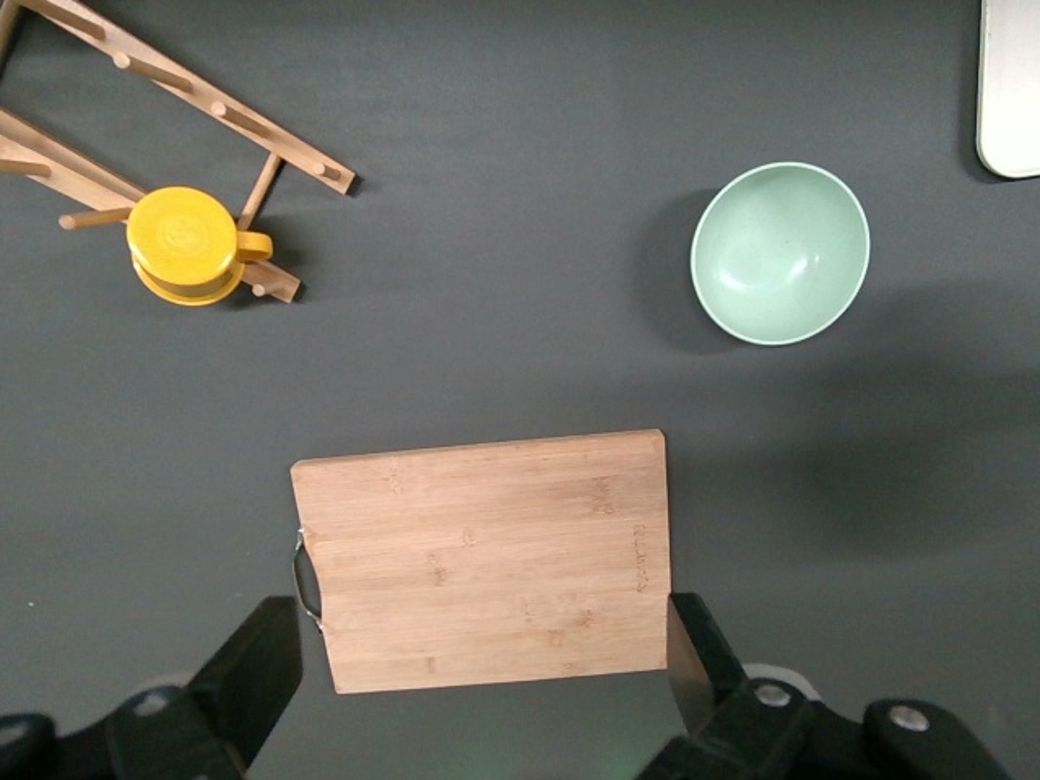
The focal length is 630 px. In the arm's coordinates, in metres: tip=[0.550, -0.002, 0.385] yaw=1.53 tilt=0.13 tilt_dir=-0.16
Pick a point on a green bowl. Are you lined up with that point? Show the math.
Green bowl: at (782, 239)
Spot straight below the gripper: (519, 371)
Gap right in the image ≈ 0.215 m
Gap up in the image ≈ 0.109 m
Image right, in the arm's axes = (cos(yaw), sin(yaw)) = (cos(1.53), sin(1.53)) = (0.041, 0.999)
Image up, in the arm's axes = (-sin(yaw), cos(yaw)) = (-0.999, 0.041)
Move = gap right · image right + gap up · image up = 0.215 · (0.041, 0.999) + 0.109 · (-0.999, 0.041) = (-0.100, 0.219) m
Target = tip + move = (0.550, -0.002) + (-0.100, 0.219) = (0.450, 0.217) m
Distance to move = √((-0.100)² + 0.219²) = 0.241 m
Lined up (within 0.02 m)? 0.241 ≥ 0.02, so no
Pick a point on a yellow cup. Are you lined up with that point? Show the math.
Yellow cup: at (189, 251)
Spot straight below the gripper: (519, 371)
Gap right in the image ≈ -0.218 m
Gap up in the image ≈ 0.106 m
Image right, in the arm's axes = (cos(yaw), sin(yaw)) = (cos(1.53), sin(1.53)) = (0.041, 0.999)
Image up, in the arm's axes = (-sin(yaw), cos(yaw)) = (-0.999, 0.041)
Move = gap right · image right + gap up · image up = -0.218 · (0.041, 0.999) + 0.106 · (-0.999, 0.041) = (-0.115, -0.213) m
Target = tip + move = (0.550, -0.002) + (-0.115, -0.213) = (0.435, -0.215) m
Distance to move = √((-0.115)² + (-0.213)²) = 0.242 m
Lined up (within 0.02 m)? 0.242 ≥ 0.02, so no
